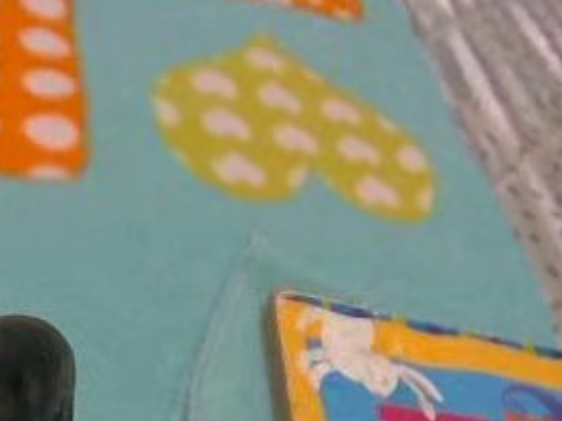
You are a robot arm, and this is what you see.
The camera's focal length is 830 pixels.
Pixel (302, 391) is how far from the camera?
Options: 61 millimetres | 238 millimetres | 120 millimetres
238 millimetres
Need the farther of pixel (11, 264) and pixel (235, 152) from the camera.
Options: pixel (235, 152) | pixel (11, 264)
pixel (235, 152)
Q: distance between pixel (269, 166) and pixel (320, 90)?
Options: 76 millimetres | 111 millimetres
76 millimetres
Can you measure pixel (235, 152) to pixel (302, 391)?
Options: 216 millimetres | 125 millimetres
125 millimetres
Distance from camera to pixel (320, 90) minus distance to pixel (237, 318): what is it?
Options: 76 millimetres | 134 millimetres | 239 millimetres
134 millimetres
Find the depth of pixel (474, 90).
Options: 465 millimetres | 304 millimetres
465 millimetres
